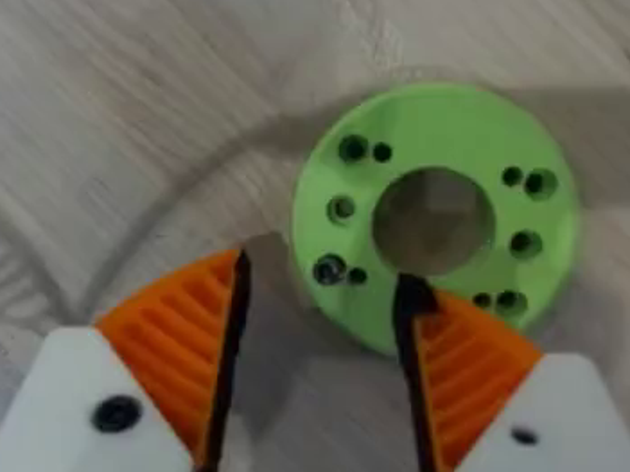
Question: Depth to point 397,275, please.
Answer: 208 mm

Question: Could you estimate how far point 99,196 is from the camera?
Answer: 233 mm

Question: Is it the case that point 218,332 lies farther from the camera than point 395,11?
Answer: No

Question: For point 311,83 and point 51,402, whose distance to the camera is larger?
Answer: Point 311,83

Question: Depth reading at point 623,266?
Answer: 217 mm

